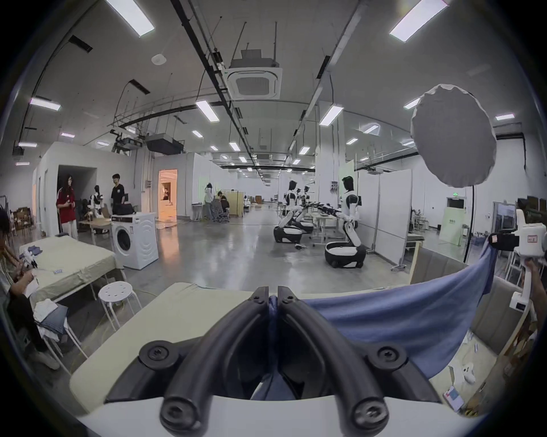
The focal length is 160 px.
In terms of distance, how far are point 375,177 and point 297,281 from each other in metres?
2.953

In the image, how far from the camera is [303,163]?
25.795 ft

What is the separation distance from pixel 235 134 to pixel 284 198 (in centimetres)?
514.9

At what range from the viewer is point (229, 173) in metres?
7.724

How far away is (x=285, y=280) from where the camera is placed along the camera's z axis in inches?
85.55

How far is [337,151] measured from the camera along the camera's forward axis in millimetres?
5817

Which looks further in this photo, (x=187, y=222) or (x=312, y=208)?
(x=187, y=222)

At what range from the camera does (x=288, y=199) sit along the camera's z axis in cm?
391.8

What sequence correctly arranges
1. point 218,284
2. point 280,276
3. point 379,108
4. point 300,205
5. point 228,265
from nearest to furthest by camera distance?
1. point 218,284
2. point 280,276
3. point 228,265
4. point 300,205
5. point 379,108

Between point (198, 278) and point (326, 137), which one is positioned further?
point (326, 137)

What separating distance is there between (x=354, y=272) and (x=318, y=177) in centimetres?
458.8

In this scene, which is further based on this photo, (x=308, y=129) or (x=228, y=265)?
(x=308, y=129)

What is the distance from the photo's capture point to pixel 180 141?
20.072ft

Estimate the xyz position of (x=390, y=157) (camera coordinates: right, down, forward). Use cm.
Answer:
(671.6, -355.3, 727.5)

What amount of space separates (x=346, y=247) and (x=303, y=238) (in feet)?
6.622

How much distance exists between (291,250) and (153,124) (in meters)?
7.839

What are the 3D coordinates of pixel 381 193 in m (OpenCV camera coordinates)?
(2.368, -0.575, 3.008)

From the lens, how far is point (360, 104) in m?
4.883

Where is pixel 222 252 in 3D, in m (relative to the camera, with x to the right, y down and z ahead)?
(-1.072, 0.707, 3.257)

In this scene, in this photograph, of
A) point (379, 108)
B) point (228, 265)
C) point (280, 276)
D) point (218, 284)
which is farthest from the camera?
point (379, 108)

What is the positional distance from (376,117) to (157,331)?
8984 millimetres

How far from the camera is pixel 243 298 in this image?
97.7 cm

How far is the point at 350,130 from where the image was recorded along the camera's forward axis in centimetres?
632.7
